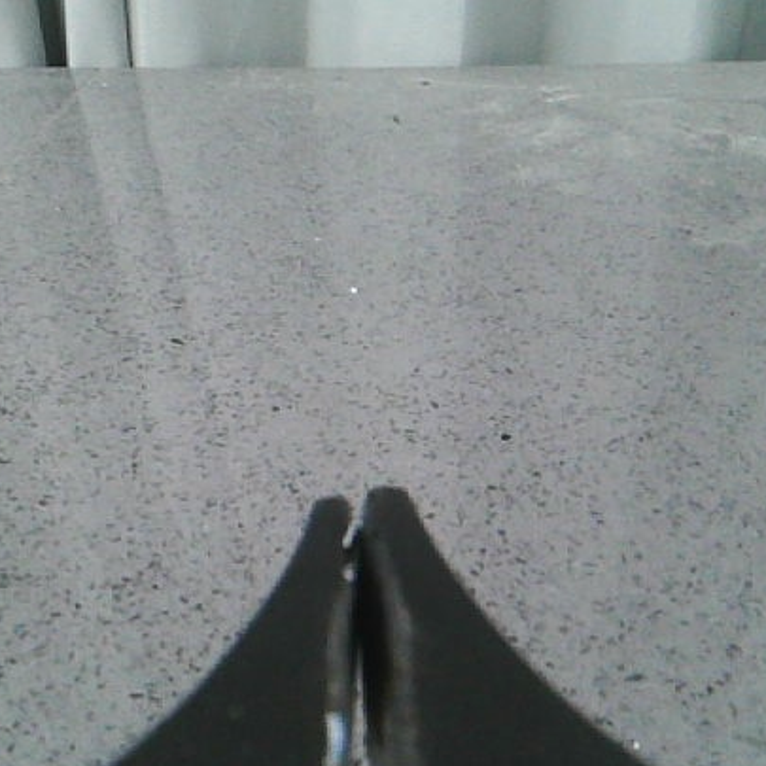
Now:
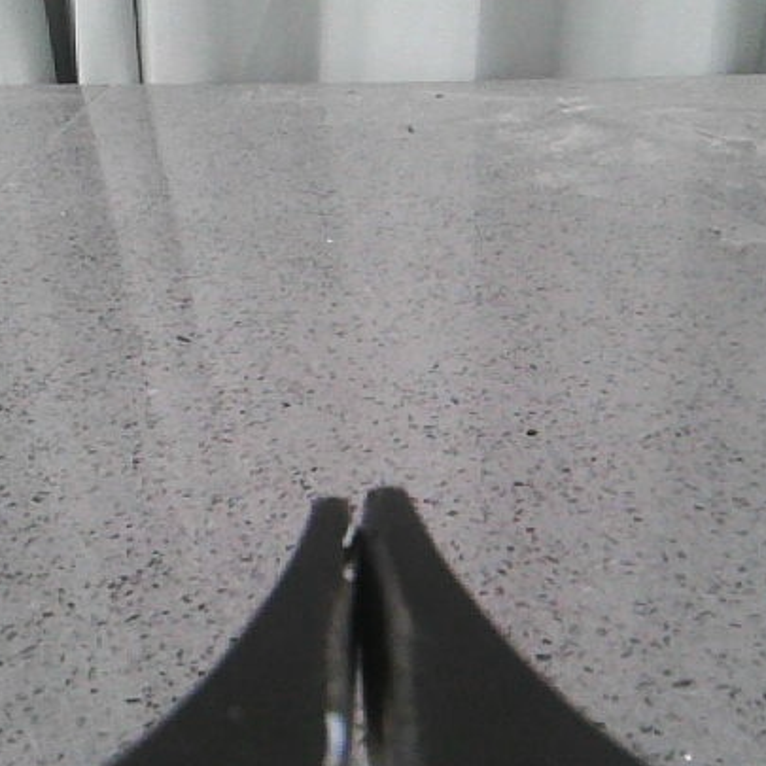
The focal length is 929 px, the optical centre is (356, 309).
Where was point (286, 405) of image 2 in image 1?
[275, 409]
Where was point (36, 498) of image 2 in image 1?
[42, 502]
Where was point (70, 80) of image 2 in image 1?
[60, 63]
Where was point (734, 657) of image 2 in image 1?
[682, 653]
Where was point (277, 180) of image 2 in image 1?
[265, 174]
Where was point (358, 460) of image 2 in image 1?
[343, 464]
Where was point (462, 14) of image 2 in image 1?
[448, 0]
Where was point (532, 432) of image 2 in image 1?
[506, 436]
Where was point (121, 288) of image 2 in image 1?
[117, 288]
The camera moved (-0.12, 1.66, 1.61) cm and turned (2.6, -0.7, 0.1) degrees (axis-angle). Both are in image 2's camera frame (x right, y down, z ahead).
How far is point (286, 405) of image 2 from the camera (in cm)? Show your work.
Same point in image 1: (275, 409)
Lens distortion: small
Without the rotation = (275, 409) rotated by (-2.6, 0.7, -0.1) degrees = (286, 452)
Shift in y = 452 - 405 = 47 px
Pixels from centre = 452 - 309 = 143 px
Depth = (focal length * move down - pixels from centre * move ahead) / shift = (929 * 1.66 - 143 * 1.61) / 47 = (1542.14 - 230.23) / 47 = 1311.91 / 47 = 27.9 cm
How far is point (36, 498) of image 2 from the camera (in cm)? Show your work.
Same point in image 1: (42, 502)
Lens distortion: small
Without the rotation = (42, 502) rotated by (-2.6, 0.7, -0.1) degrees = (52, 546)
Shift in y = 546 - 498 = 48 px
Pixels from centre = 546 - 309 = 237 px
Depth = (focal length * move down - pixels from centre * move ahead) / shift = (929 * 1.66 - 237 * 1.61) / 48 = (1542.14 - 381.57) / 48 = 1160.57 / 48 = 24.2 cm
